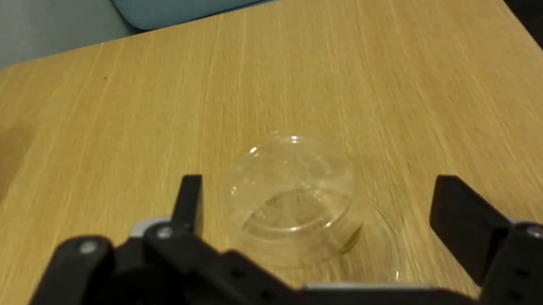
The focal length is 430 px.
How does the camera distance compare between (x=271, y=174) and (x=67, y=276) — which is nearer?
(x=67, y=276)

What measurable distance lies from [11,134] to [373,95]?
319mm

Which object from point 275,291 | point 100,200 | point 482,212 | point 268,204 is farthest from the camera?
point 100,200

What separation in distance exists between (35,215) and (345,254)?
0.226 m

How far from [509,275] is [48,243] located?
281mm

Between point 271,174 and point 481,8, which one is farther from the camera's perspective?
point 481,8

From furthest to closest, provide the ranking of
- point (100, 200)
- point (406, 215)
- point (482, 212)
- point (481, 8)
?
point (481, 8) → point (100, 200) → point (406, 215) → point (482, 212)

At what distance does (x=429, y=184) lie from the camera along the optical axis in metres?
0.251

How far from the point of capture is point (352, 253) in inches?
9.22

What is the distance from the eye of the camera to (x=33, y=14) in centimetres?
65.6

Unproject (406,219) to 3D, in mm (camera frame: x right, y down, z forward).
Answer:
(73, 36, 240)

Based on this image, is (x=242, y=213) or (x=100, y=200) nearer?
(x=242, y=213)

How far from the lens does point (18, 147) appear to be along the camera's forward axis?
0.359 metres

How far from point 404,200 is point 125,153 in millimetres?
205

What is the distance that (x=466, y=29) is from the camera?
0.325m

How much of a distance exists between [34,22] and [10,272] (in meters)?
0.518

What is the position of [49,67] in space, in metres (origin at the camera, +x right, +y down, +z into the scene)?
(-0.234, -0.090, 0.428)

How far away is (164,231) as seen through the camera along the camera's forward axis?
11.3 cm

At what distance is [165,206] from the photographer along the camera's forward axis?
28.3 cm

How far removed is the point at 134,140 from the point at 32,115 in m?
0.129

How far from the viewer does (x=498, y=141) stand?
0.259 m

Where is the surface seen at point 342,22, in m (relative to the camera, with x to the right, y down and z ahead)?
(0.059, -0.110, 0.364)

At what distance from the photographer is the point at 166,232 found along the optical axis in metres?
0.113
